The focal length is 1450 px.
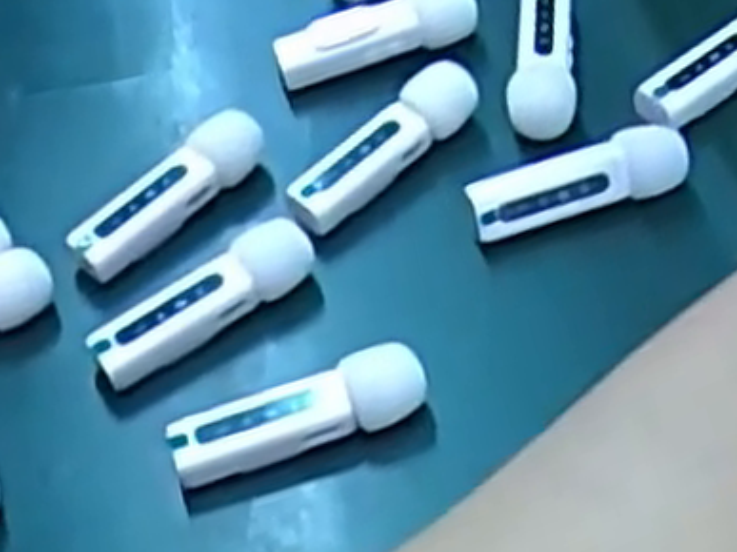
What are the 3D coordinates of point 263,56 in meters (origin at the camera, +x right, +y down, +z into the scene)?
(-0.033, -0.070, 0.458)

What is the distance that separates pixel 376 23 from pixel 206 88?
0.188ft

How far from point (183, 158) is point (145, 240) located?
26mm

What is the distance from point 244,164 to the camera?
423mm

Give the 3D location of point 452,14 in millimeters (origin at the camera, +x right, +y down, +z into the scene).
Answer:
(26, -81, 444)

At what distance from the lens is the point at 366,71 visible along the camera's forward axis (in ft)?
1.47

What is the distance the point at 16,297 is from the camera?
1.291ft

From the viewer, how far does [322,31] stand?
443 millimetres

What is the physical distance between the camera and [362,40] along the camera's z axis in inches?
17.44

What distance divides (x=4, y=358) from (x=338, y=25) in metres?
0.14

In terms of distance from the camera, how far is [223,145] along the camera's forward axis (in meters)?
0.42

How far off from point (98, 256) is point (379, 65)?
0.11m

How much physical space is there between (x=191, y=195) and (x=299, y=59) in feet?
0.20

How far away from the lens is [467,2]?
44.6 centimetres

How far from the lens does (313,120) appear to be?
1.500ft

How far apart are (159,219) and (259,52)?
0.08 meters

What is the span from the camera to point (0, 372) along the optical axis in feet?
1.32

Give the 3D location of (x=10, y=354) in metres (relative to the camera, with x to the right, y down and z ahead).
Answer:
(-0.098, 0.021, 0.400)
